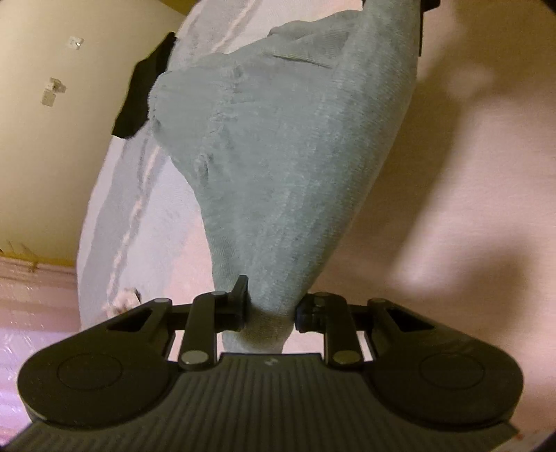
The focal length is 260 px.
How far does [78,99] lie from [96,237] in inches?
47.15

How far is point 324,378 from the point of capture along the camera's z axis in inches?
2.26

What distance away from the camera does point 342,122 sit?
0.351 ft

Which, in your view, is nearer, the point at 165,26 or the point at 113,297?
the point at 113,297

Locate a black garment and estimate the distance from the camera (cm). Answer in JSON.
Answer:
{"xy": [142, 94], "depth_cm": 65.2}

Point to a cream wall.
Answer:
(42, 139)

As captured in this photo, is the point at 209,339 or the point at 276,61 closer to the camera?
the point at 209,339

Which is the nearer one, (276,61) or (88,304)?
(276,61)

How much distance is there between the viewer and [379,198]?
0.19m

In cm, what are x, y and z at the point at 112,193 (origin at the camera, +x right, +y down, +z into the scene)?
(-52.9, -10.3, 72.1)

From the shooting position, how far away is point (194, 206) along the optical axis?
14.83 inches

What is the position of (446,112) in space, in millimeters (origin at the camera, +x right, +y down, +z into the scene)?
(133, -87, 156)

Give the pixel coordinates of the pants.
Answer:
(278,156)

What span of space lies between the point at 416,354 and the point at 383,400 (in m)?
0.02

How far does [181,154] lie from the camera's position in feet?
1.25

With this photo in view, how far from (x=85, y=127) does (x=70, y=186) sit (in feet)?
1.54

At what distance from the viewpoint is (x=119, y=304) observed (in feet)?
1.60

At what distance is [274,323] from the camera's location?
0.12 metres

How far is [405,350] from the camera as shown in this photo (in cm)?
6.2

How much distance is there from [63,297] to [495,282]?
223.4 cm
